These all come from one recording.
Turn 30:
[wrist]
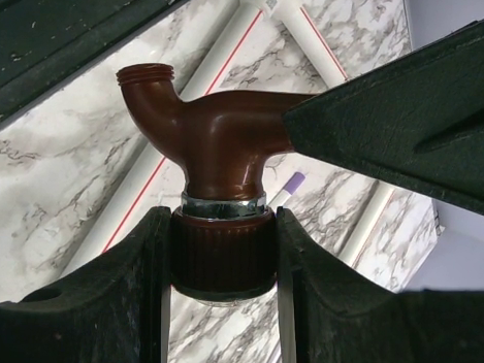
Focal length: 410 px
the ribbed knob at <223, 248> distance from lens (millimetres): 124
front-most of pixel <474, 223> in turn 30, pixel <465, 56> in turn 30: pixel <465, 56> in turn 30
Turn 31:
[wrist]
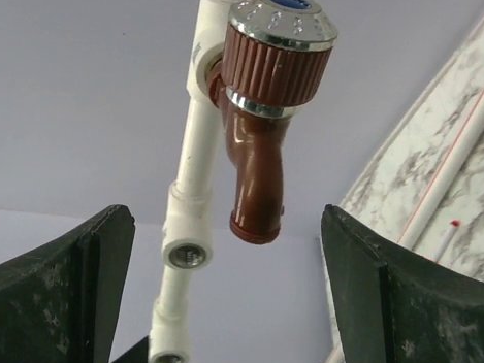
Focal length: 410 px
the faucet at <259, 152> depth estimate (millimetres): 148
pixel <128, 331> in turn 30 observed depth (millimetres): 80
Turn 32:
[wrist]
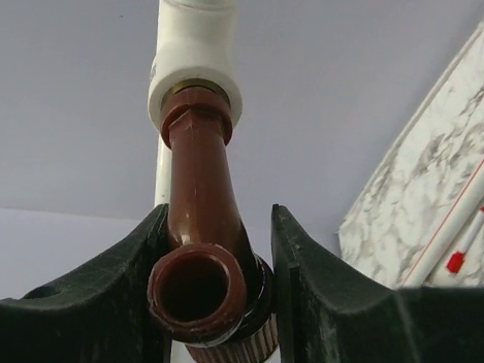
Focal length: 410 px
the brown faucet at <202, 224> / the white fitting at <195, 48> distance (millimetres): 71
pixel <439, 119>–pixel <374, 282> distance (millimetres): 627
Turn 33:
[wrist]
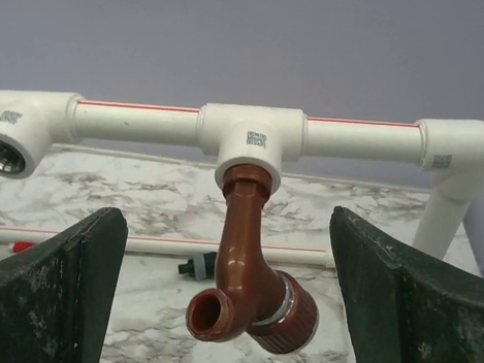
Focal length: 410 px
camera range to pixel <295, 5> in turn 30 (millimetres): 381
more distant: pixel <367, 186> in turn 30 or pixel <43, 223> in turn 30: pixel <367, 186> in turn 30
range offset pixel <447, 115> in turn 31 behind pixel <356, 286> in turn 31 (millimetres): 502
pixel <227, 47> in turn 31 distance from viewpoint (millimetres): 136
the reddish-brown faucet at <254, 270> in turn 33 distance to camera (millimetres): 182
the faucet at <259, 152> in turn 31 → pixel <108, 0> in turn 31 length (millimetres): 477
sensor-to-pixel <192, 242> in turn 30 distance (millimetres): 126
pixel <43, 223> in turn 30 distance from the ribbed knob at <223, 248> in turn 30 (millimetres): 252
